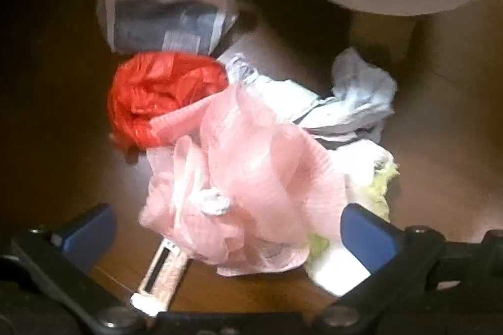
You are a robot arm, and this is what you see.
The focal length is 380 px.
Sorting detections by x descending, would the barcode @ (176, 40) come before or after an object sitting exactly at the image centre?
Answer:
after
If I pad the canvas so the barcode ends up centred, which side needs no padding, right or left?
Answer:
right
